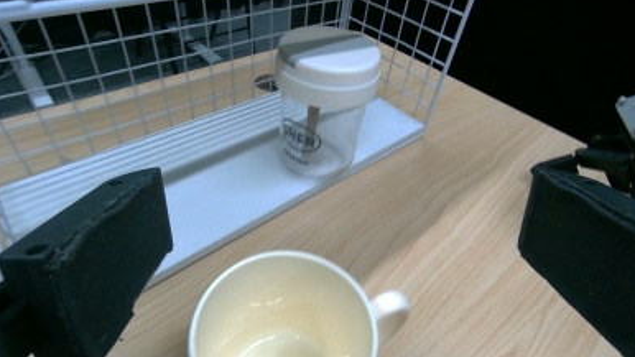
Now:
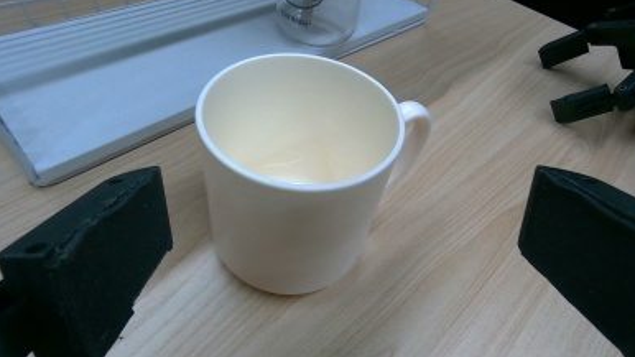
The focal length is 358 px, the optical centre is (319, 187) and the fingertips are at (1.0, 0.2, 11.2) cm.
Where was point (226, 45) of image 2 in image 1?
[231, 179]
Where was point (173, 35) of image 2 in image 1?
[185, 168]
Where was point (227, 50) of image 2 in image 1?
[232, 184]
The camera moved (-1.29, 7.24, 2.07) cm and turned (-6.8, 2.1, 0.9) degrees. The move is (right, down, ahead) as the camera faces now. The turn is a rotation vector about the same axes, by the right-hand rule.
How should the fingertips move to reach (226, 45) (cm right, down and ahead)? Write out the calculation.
Same point in image 1: (231, 179)
Lens distortion: small
Without the rotation = (231, 179) rotated by (6.8, -2.1, -0.9) degrees = (216, 137)
Shift in y = 137 - 45 = 92 px
Pixels from centre = 137 - 187 = -50 px
Depth = (focal length * move down - pixels from centre * move ahead) / shift = (358 * 7.24 - (-50) * 2.07) / 92 = (2591.92 - (-103.5)) / 92 = 2695.42 / 92 = 29.3 cm
Right of the camera = (x - centre x) * depth / focal length = (226 - 319) * 29.3 / 358 = -7.6 cm
Down from the camera = (y - centre y) * depth / focal length = (45 - 187) * 29.3 / 358 = -11.6 cm
From the fingertips = (right, down, depth) - fingertips = (-7.6, -11.6, 29.3) - (1.0, 0.2, 11.2) = (-8.6, -11.8, 18.1) cm
Between the fingers? no
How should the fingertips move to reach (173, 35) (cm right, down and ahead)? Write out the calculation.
Same point in image 1: (185, 168)
Lens distortion: small
Without the rotation = (185, 168) rotated by (6.8, -2.1, -0.9) degrees = (167, 127)
Shift in y = 127 - 35 = 92 px
Pixels from centre = 127 - 187 = -60 px
Depth = (focal length * move down - pixels from centre * move ahead) / shift = (358 * 7.24 - (-60) * 2.07) / 92 = (2591.92 - (-124.2)) / 92 = 2716.12 / 92 = 29.5 cm
Right of the camera: about -12.1 cm
Down from the camera: about -12.7 cm
From the fingertips = (right, down, depth) - fingertips = (-12.1, -12.7, 29.5) - (1.0, 0.2, 11.2) = (-13.1, -12.9, 18.3) cm
Between the fingers? no
